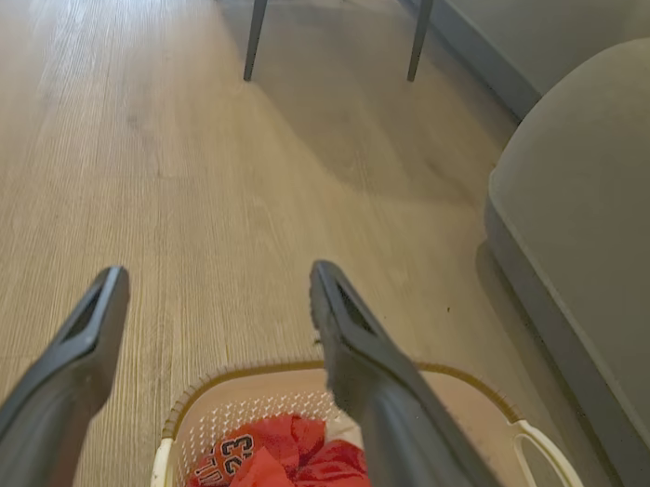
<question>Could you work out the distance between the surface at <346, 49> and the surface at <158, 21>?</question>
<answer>My estimate is 48.2 centimetres.</answer>
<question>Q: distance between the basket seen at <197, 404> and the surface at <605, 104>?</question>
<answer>Around 50.0 centimetres, point to point.</answer>
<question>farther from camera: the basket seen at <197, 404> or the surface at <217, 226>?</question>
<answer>The surface at <217, 226> is farther.</answer>
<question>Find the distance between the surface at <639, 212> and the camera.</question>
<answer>About 48.0 centimetres from the camera.</answer>
